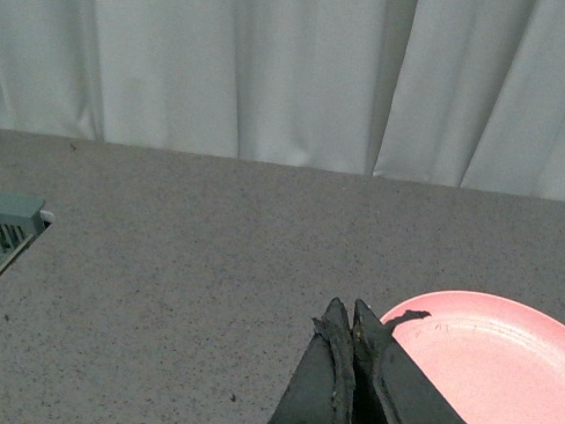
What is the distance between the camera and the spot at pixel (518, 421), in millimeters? Approximately 354 millimeters.
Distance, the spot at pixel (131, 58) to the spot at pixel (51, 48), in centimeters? That's roughly 11.3 centimeters.
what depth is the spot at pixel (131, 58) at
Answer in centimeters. I'd estimate 63.2 centimeters.
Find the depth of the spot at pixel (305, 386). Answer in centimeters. It's 7.1 centimeters away.
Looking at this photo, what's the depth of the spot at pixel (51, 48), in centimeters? Looks like 64.4 centimeters.
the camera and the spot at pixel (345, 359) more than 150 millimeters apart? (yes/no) No
